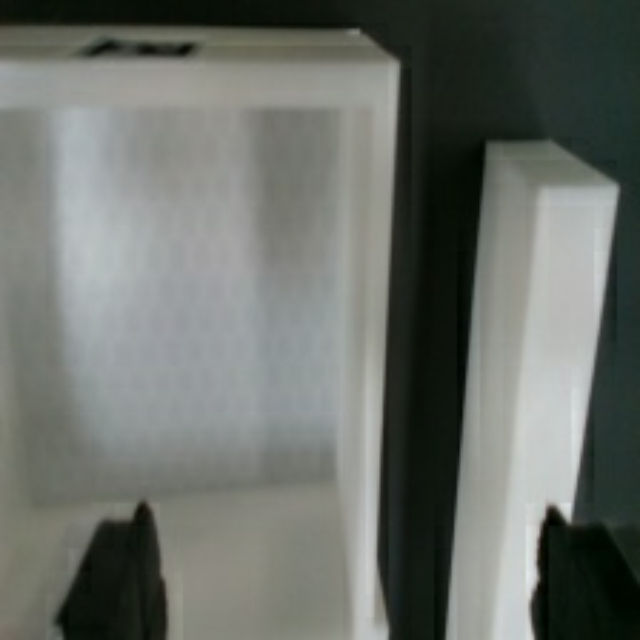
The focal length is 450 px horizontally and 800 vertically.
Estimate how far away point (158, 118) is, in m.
0.122
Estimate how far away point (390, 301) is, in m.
0.142
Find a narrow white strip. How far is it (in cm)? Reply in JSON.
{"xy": [544, 372], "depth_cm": 11.9}
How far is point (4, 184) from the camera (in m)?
0.122
